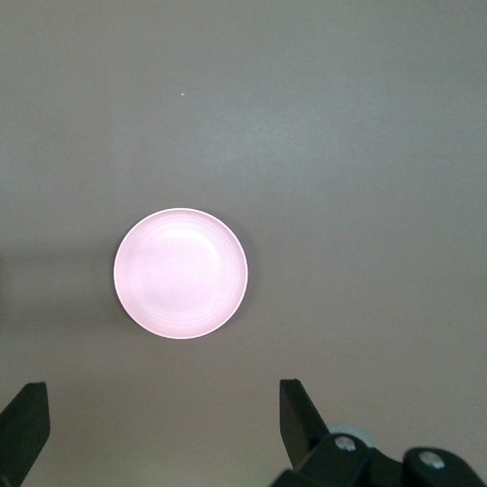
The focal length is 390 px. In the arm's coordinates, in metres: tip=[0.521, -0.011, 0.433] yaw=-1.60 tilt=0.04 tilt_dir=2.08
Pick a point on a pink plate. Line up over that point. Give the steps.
Pink plate: at (180, 269)
Where the gripper would land: (188, 246)
Error right in the image ~ -0.014 m
Error up in the image ~ -0.033 m
Image right, in the arm's axes = (cos(yaw), sin(yaw)) = (cos(-1.60), sin(-1.60)) = (-0.029, -1.000)
Image up, in the arm's axes = (-sin(yaw), cos(yaw)) = (1.000, -0.029)
Move = error right * image right + error up * image up = -0.014 * (-0.029, -1.000) + (-0.033) * (1.000, -0.029) = (-0.033, 0.015) m
Target = tip + move = (0.521, -0.011) + (-0.033, 0.015) = (0.488, 0.004) m
Length of the move = sqrt((-0.033)**2 + 0.015**2) = 0.036 m
Lined up before moving (within 0.02 m)? 0.036 >= 0.02, so no
